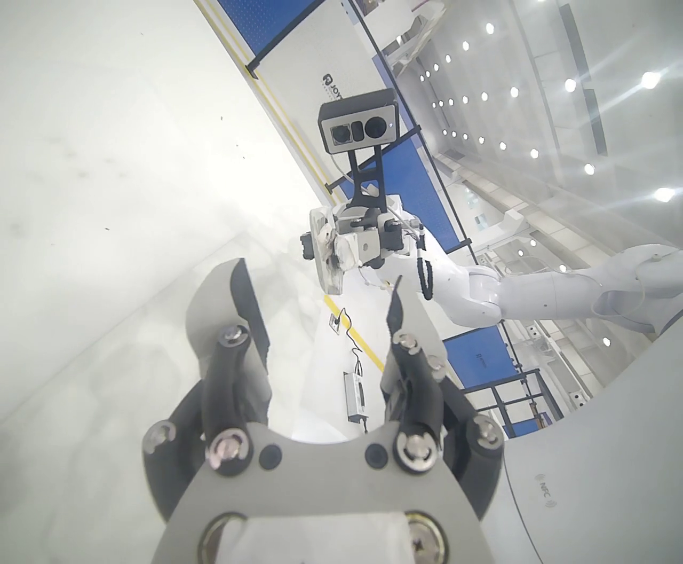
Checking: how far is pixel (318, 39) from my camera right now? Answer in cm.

215.0

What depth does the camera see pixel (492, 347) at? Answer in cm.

357.5

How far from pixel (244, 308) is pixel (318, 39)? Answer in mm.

2980

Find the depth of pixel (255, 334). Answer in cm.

9.3

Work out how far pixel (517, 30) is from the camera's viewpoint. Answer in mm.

3704

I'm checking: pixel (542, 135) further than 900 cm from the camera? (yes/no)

No

